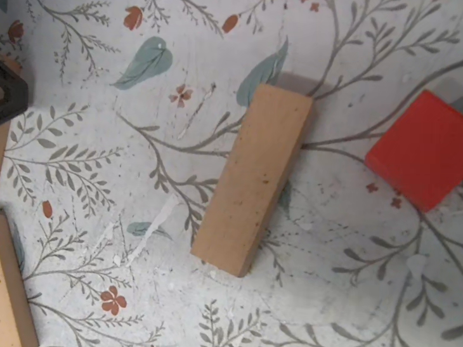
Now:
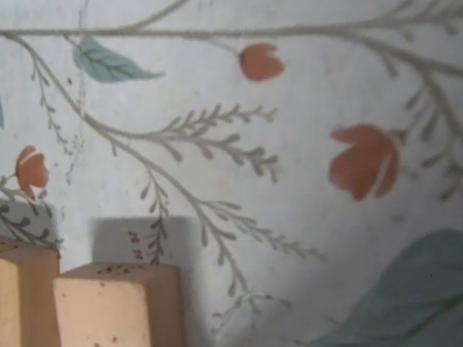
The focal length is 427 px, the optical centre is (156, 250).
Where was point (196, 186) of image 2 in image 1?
[82, 30]
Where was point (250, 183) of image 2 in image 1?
[100, 27]
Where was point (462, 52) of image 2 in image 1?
out of view
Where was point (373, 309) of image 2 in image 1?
[133, 66]
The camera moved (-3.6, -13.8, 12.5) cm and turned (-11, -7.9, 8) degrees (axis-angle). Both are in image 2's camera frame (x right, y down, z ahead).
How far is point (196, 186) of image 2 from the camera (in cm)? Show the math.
Same point in image 1: (82, 30)
Lens distortion: small, but non-square pixels can throw off triangulation
Estimated depth ≈ 8.8 cm
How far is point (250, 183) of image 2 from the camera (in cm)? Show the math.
Same point in image 1: (100, 27)
Lens distortion: small, but non-square pixels can throw off triangulation
Estimated depth ≈ 8.2 cm
